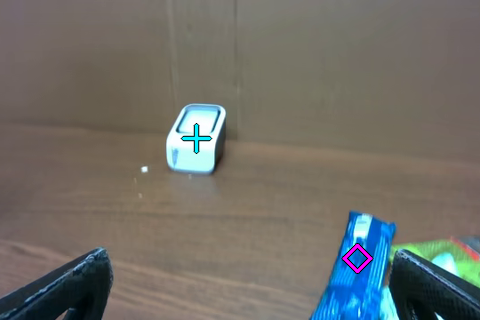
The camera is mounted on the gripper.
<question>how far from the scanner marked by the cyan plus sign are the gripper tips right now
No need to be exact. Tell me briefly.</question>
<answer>About 418 mm straight-line.</answer>
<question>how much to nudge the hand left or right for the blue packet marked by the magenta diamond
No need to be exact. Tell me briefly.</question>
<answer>Close to 113 mm to the right.</answer>
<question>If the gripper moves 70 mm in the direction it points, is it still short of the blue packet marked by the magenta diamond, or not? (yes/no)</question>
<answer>yes</answer>
